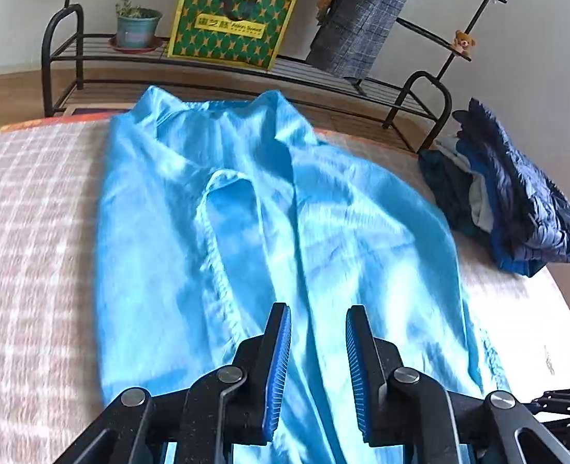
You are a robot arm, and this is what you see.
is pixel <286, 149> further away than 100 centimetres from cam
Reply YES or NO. NO
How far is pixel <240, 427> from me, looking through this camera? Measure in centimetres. 6.3 centimetres
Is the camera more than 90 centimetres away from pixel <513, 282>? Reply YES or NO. NO
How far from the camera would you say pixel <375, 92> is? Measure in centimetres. 125.4 centimetres
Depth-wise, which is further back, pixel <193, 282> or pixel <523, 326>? pixel <523, 326>
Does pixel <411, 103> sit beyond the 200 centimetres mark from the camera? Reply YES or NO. NO
